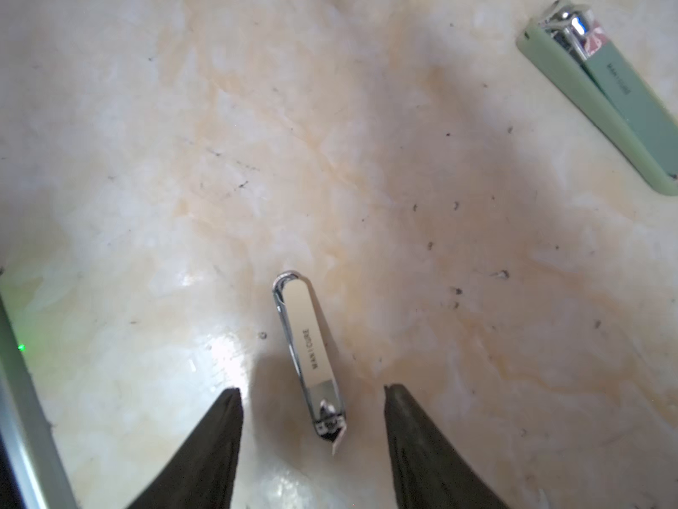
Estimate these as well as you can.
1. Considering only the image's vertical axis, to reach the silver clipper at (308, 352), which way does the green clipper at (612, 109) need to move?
Down
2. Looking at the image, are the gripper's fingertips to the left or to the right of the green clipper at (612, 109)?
Left
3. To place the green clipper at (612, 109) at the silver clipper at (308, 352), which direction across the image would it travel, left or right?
Left
